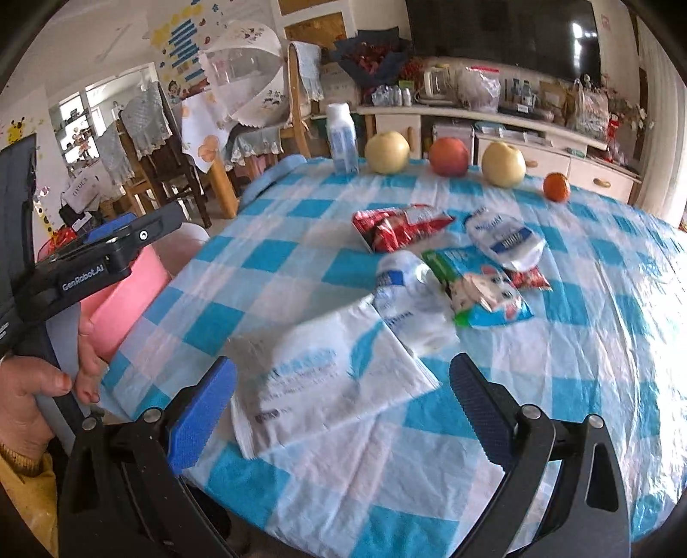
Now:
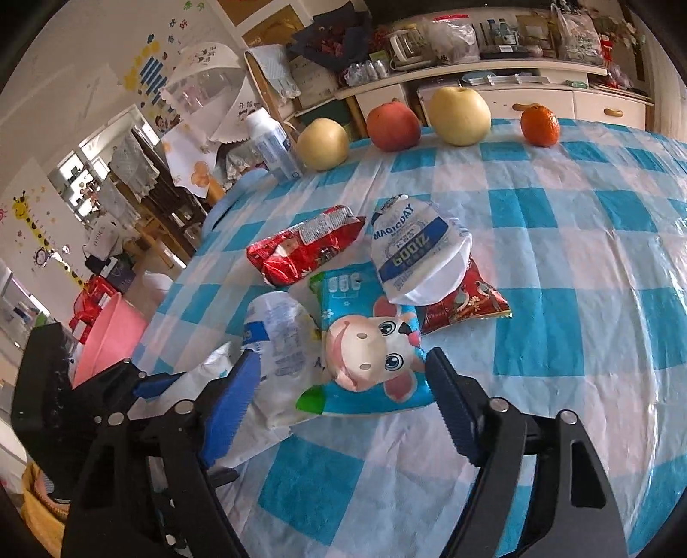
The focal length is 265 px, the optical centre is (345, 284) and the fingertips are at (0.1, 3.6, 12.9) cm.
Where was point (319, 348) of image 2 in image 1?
[449, 293]
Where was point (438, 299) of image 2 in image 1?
[526, 269]
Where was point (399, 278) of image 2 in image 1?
[508, 253]
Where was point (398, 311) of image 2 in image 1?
[498, 273]
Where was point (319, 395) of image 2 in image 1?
[465, 316]
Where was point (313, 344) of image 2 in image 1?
[444, 290]
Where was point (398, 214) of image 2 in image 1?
[489, 220]
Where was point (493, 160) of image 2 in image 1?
[524, 203]
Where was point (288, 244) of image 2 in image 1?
[395, 220]
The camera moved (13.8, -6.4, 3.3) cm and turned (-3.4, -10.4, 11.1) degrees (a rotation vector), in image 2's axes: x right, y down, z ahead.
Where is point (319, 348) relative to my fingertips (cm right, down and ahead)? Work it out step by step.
Match in image 1: (449, 293)
Lens distortion: small
Corrected for the turn = (449, 293) rotated by (3.4, 10.4, -11.1) degrees = (508, 250)
Shift in x = 508 - 319 = 189 px
Pixels from centre = 508 - 345 = 163 px
Depth = (focal length * move right - pixels from centre * move ahead) / shift = (265 * 13.8 - 163 * 3.3) / 189 = (3657 - 537.9) / 189 = 3119.1 / 189 = 16.5 cm
Right of the camera = (x - centre x) * depth / focal length = (319 - 345) * 16.5 / 265 = -1.6 cm
Down from the camera = (y - centre y) * depth / focal length = (348 - 284) * 16.5 / 265 = 4.0 cm
From the fingertips = (right, down, depth) - fingertips = (-1.6, 4.0, 16.5) - (0.1, 3.6, 12.9) = (-1.7, 0.4, 3.6) cm
Would the fingertips close on that exact spot? no
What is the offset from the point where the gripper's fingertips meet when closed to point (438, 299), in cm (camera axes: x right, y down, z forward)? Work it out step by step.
Match in image 1: (526, 269)
Lens distortion: too large to triangulate
Depth: about 12.9 cm
Right of the camera: about 4.7 cm
Down from the camera: about 0.8 cm
From the fingertips = (right, down, depth) - fingertips = (4.7, 0.8, 12.9) - (0.1, 3.6, 12.9) = (4.6, -2.8, 0.0) cm
Would the fingertips close on that exact spot? no
